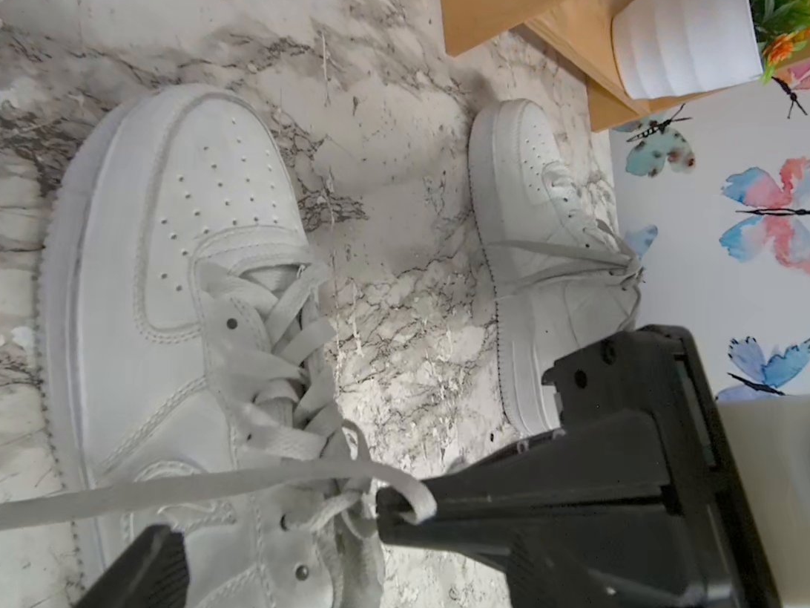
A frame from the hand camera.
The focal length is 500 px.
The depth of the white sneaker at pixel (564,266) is 395 mm.
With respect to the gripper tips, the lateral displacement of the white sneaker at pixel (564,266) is 173 mm to the right.
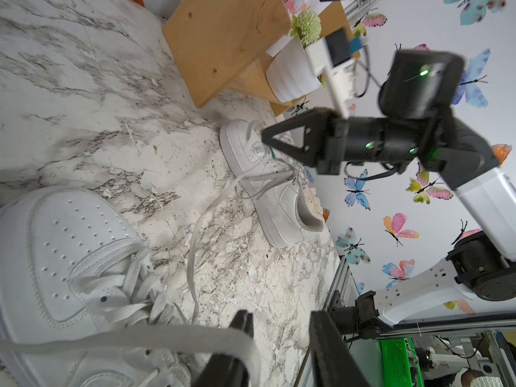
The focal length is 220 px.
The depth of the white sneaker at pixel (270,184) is 432 mm.
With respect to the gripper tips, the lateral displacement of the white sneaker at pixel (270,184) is 20 mm to the left.
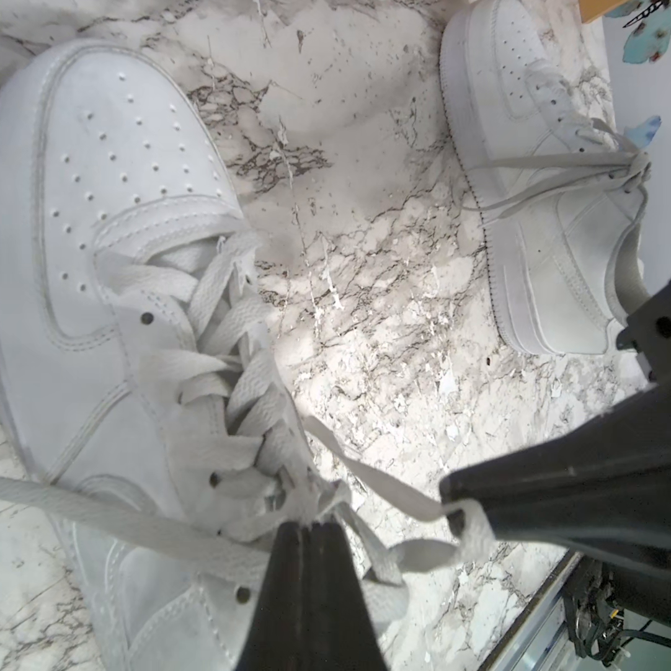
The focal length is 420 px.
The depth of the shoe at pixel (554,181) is 306 mm.
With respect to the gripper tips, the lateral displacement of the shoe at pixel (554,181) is 183 mm to the right.
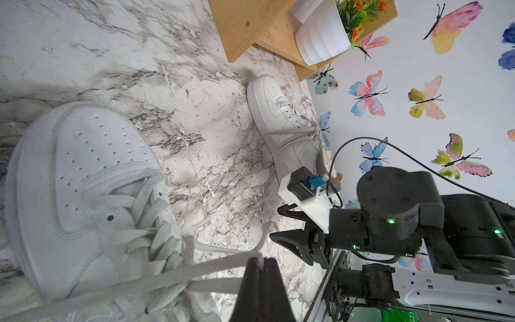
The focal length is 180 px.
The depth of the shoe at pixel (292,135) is 365 mm.
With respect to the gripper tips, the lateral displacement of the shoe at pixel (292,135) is 67 mm to the right.
